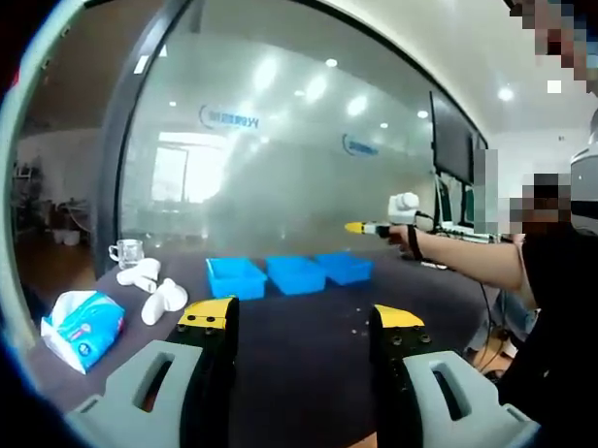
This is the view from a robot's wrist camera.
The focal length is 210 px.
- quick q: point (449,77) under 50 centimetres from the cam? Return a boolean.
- false
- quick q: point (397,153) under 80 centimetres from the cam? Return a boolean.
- false
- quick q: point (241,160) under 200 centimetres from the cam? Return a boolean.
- true
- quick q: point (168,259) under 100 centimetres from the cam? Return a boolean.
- true
